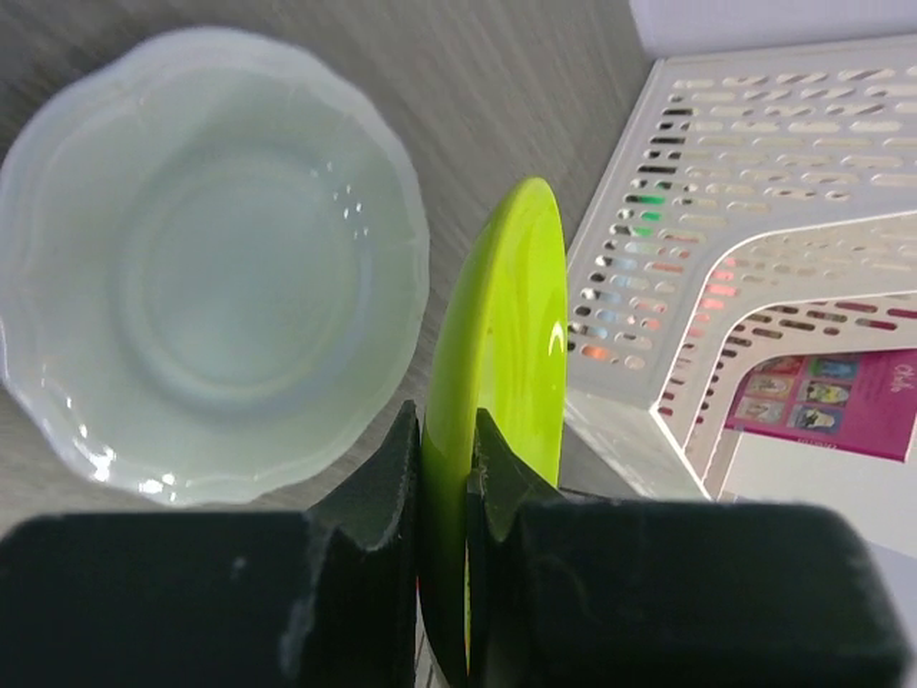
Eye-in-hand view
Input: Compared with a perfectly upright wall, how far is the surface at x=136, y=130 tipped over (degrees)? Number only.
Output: 59
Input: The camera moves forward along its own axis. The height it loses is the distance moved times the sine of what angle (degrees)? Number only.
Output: 38
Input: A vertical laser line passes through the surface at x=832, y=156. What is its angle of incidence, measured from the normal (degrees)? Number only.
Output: 88
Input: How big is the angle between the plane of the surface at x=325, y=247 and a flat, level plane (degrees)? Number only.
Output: 1
